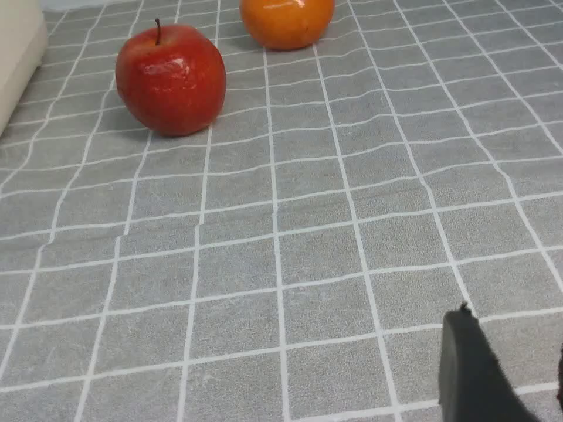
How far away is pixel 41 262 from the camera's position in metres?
0.337

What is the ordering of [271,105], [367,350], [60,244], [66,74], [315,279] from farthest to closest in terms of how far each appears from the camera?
[66,74] → [271,105] → [60,244] → [315,279] → [367,350]

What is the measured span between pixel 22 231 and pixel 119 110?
152 millimetres

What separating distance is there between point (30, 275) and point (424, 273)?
234mm

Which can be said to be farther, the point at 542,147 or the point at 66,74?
the point at 66,74

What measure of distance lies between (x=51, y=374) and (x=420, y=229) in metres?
0.213

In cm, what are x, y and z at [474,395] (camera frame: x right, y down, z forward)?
(3.0, 2.9, 8.2)

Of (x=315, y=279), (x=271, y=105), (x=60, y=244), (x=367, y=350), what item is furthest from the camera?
(x=271, y=105)

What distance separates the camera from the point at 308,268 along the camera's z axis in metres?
0.301

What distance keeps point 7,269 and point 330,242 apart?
19.8 centimetres

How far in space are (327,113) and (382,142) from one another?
0.203 ft

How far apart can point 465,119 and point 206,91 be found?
0.632 feet

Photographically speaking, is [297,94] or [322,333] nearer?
[322,333]

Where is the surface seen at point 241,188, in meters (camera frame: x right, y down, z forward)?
(-0.027, -0.016, 0.368)

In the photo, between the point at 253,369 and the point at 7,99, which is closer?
the point at 253,369

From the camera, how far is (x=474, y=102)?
403 millimetres

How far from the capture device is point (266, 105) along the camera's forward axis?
1.468 ft

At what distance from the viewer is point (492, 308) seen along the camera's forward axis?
0.261 m

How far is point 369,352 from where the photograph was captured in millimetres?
254

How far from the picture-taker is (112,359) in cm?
27.6

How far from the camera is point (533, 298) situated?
26.1 cm

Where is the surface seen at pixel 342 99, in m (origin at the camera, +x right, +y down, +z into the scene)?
(0.050, -0.091, 0.436)

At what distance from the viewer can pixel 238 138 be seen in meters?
0.417
